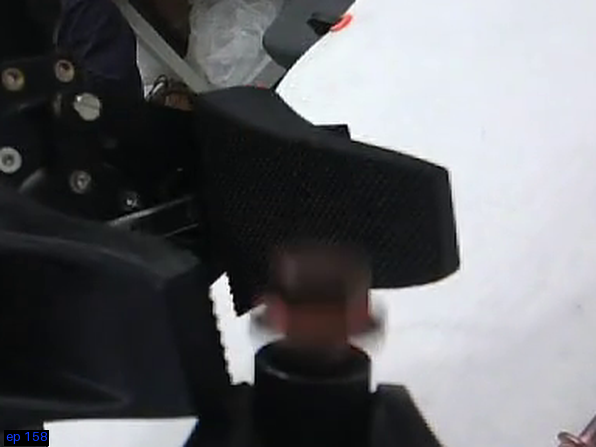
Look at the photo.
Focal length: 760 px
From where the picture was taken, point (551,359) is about 32.4 cm away.
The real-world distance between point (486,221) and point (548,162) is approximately 4.6 cm.
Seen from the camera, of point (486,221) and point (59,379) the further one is point (486,221).
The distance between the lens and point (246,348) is 48.1 cm.
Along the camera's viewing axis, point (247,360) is 47.1 cm out.
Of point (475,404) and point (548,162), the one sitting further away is point (548,162).
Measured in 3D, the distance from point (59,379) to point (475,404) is 25.0 cm.
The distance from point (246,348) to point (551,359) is 21.3 cm.
